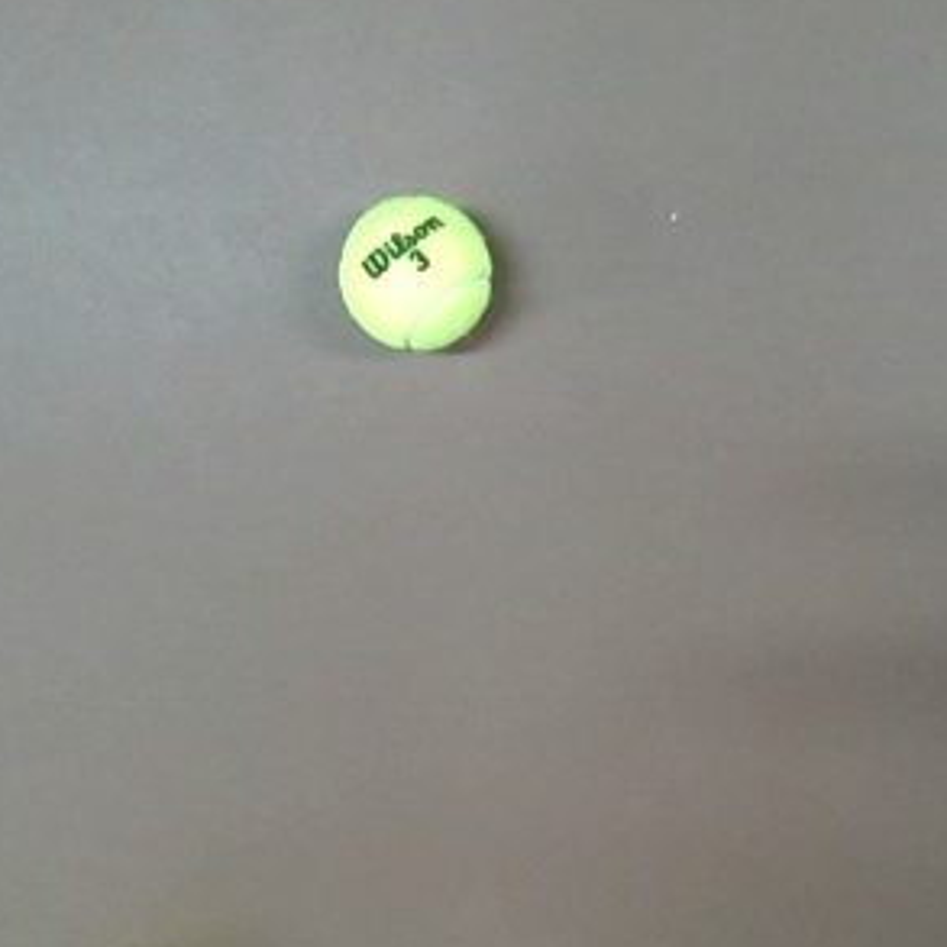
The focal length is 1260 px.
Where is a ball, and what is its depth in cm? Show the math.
Position in the image: (412, 273)
Endpoints: (415, 198), (415, 350)
Size in pixels = 350 - 198 = 152 px
Real size ≈ 6.6 cm
Distance = focal length * real size / size in pixels = 1260 * 6.6 / 152 = 54.7 cm
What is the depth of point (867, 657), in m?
0.641
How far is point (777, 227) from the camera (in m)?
0.595
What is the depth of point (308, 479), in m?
0.628
